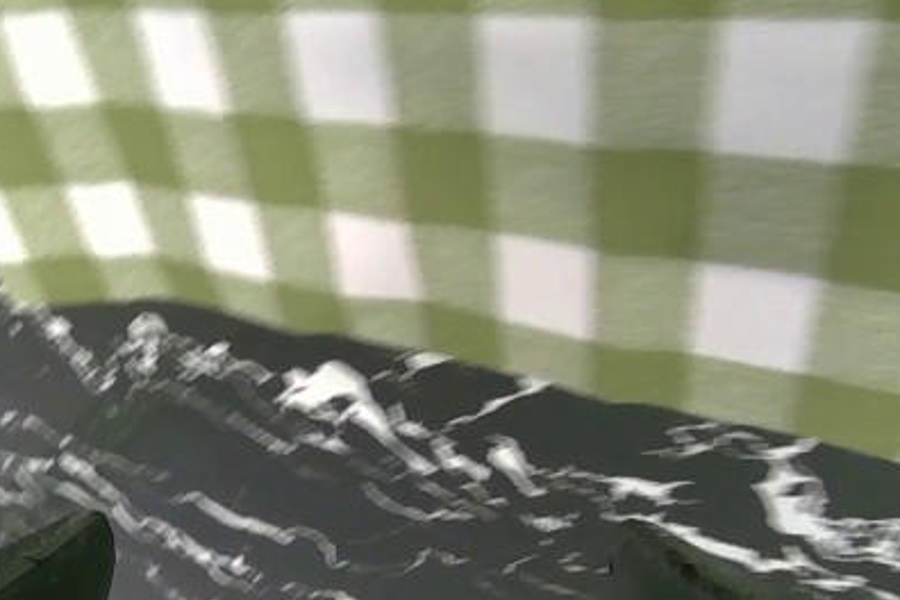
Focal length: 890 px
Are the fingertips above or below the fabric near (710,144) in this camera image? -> below
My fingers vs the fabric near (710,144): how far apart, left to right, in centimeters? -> right 6.7
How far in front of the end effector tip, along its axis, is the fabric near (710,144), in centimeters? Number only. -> 7.1
